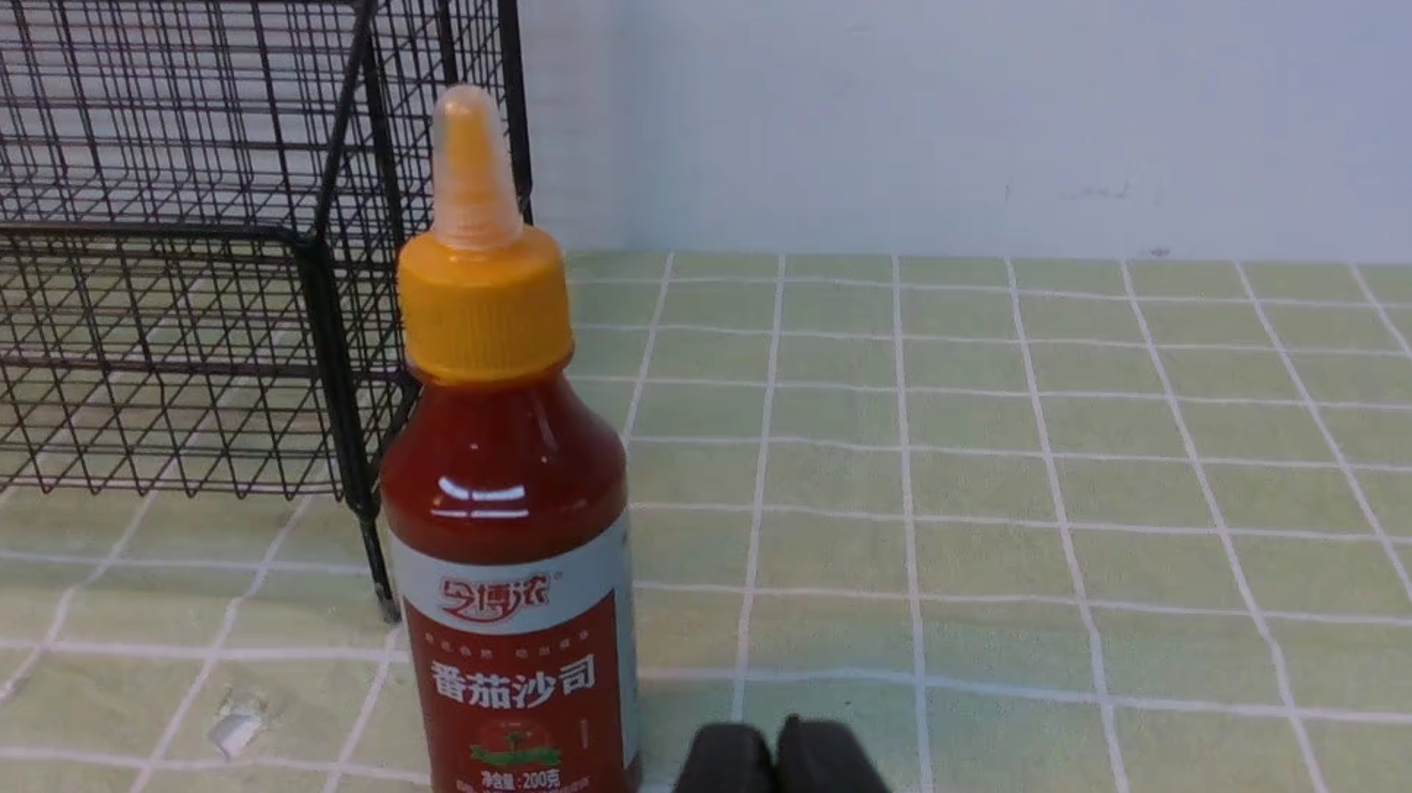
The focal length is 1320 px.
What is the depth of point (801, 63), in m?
0.551
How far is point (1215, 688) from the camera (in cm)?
36.8
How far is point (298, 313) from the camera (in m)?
0.548
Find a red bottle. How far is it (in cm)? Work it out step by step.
Location: (505, 459)
Edge pixels: (383, 477), (625, 464)
Size in pixels = sqrt((625 - 383)**2 + (477 - 464)**2) = 242 px
Physical size ~ 5.0 cm
Distance from the camera = focal length * physical size / size in pixels = 1320 * 5.0 / 242 = 27.3 cm
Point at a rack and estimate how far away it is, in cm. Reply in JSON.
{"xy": [101, 113], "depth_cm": 56.6}
